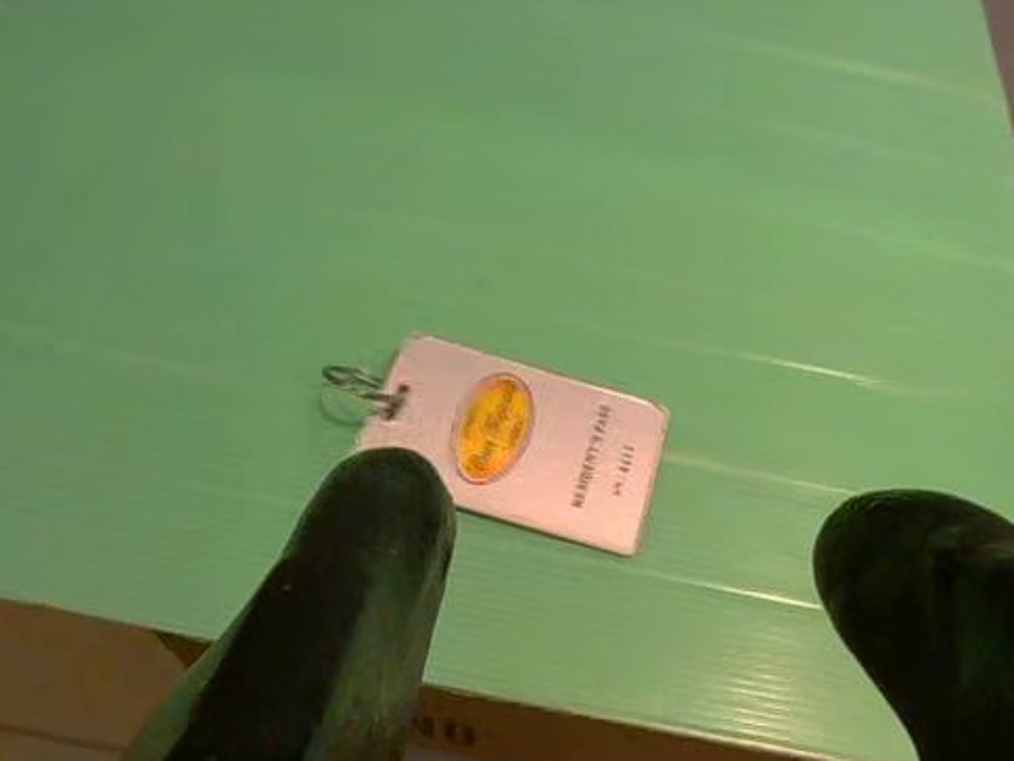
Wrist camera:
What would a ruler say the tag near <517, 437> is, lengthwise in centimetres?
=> 7.0 centimeters.
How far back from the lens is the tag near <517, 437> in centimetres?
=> 21.6 centimeters.
